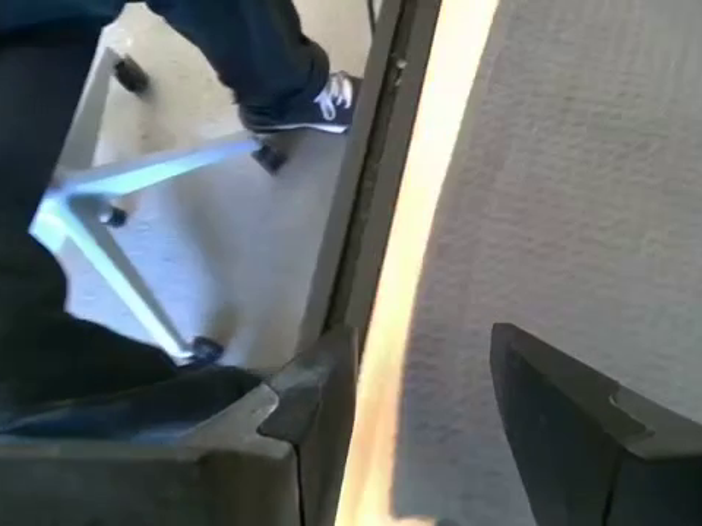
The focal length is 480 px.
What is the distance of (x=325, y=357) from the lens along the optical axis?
0.082 meters

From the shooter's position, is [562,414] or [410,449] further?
[410,449]

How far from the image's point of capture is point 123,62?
1.092m

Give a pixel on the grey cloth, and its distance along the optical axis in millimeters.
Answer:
(651,192), 120 millimeters

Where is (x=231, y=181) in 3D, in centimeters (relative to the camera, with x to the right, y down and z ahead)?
(-25.3, -17.4, 104.2)

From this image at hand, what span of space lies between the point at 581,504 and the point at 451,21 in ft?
0.436

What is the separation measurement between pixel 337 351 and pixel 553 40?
112 millimetres

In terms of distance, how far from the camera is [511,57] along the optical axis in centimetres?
13.6

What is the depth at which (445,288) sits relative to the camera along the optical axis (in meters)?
0.130

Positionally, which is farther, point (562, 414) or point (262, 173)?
point (262, 173)

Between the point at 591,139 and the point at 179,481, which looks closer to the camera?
the point at 179,481

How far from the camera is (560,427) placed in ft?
0.234

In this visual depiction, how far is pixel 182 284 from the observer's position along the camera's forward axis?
103.0 cm

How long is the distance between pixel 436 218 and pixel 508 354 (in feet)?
0.174

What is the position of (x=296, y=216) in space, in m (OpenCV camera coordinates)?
(-0.110, -0.094, 0.991)

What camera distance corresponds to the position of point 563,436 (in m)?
0.070

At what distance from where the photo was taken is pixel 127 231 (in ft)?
3.558

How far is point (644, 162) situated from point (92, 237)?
93.8 cm
